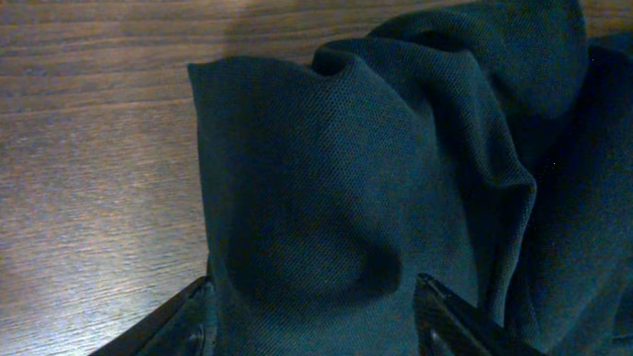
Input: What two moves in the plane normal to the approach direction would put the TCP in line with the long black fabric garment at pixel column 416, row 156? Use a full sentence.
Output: The sideways and vertical offset from the gripper's axis to the long black fabric garment is 4.1cm right and 2.3cm up.
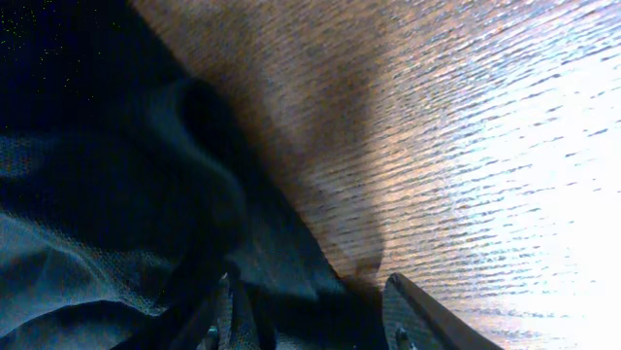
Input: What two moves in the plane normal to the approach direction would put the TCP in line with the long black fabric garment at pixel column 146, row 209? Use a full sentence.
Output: The sideways and vertical offset from the gripper's axis to the long black fabric garment is 5.2cm left and 1.9cm up.
